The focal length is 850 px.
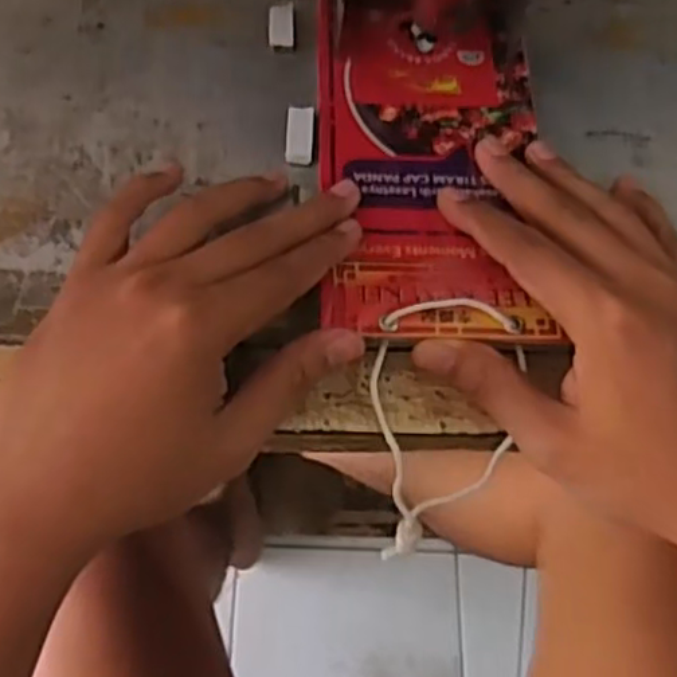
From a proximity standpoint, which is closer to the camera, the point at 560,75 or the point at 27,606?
the point at 27,606

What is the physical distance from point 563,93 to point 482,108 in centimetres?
4.4

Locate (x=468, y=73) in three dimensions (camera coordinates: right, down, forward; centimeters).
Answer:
(6.4, -13.2, 41.1)

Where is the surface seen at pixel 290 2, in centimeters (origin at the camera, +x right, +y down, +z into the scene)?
(-2.4, -17.2, 41.8)

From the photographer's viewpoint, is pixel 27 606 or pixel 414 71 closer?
pixel 27 606

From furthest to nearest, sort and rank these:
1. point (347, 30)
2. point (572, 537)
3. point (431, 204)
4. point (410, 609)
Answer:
point (410, 609) → point (572, 537) → point (347, 30) → point (431, 204)

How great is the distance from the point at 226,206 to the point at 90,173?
2.89 inches

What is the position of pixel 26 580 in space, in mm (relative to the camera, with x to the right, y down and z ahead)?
(-105, 80, 292)

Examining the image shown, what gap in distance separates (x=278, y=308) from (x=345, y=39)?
0.17 m

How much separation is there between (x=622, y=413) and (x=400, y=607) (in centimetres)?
94.0

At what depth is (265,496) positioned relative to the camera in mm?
1211

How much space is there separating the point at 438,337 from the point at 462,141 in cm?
10.8

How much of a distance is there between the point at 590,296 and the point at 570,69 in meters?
0.16

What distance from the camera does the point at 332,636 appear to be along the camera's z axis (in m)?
1.17

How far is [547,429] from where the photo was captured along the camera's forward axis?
327 millimetres

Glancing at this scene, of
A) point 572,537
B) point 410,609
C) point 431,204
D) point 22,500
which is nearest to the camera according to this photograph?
point 22,500

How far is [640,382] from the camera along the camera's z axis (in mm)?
309

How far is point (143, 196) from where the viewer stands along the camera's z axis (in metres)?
0.34

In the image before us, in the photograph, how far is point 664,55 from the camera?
0.43 meters

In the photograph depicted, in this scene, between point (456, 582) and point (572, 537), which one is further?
point (456, 582)

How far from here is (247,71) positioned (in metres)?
0.40

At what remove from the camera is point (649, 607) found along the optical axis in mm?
506

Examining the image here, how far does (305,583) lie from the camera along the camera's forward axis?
1.19m
